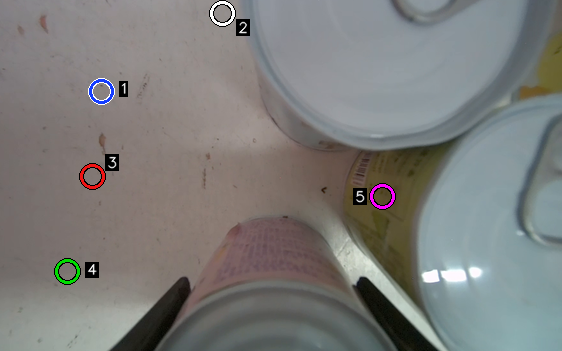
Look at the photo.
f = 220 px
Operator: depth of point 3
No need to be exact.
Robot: It's 0.11 metres away.
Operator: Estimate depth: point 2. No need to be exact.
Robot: It's about 0.11 metres away.
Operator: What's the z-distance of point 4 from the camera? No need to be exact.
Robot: It's 0.12 metres away.
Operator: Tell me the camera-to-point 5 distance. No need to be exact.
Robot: 0.08 metres.
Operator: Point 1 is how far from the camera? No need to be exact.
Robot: That's 0.11 metres.
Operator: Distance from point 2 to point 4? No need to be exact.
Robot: Best guess: 0.16 metres.
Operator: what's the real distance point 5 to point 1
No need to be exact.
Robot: It comes to 0.14 metres.
